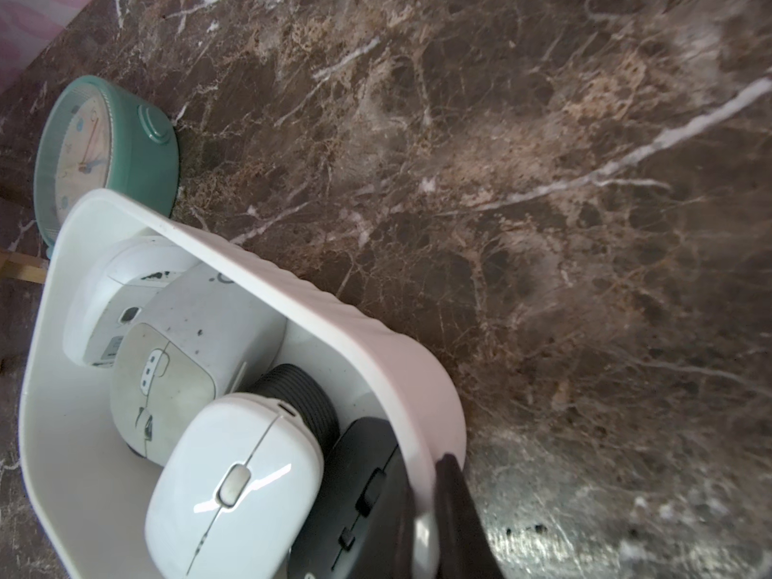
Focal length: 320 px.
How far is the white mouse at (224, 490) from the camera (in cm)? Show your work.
True size: about 5.8 cm
Edges: (167, 462), (300, 528)
Size in the image = sqrt((300 - 167)^2 + (528 - 462)^2) = 148 px
Depth = focal length * true size / size in the image = 320 * 5.8 / 148 = 12.5 cm
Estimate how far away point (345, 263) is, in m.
0.18
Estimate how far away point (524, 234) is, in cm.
14.4
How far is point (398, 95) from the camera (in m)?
0.17
